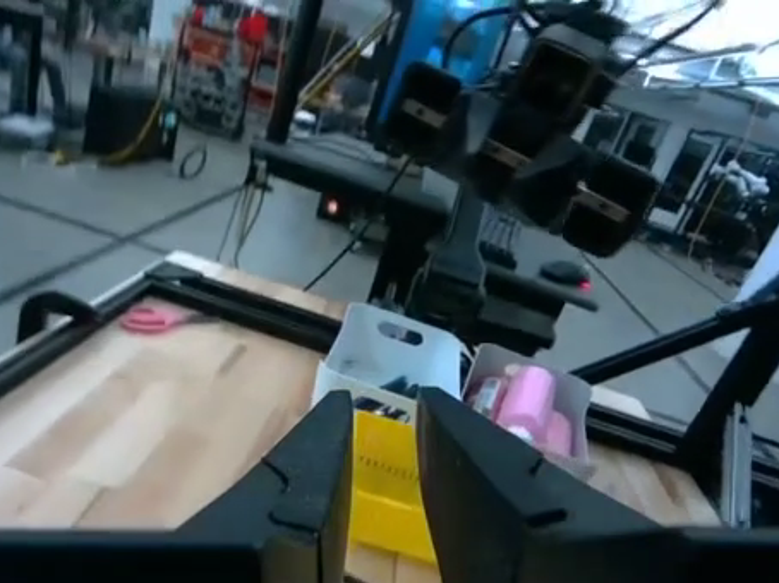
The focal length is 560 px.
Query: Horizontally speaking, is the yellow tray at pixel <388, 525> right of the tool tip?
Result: yes
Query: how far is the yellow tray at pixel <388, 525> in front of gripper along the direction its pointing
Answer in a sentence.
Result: The forward offset of the yellow tray at pixel <388, 525> from the gripper's fingertips along the gripper's axis is 24.3 centimeters.
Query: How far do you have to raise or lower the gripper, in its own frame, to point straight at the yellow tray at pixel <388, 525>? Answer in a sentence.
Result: The up/down offset of the yellow tray at pixel <388, 525> from the tool axis, in the end effector's frame, is 23.8 centimeters down.
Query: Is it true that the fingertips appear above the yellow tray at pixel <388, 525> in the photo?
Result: Yes.
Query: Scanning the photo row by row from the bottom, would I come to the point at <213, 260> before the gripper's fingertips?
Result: No.
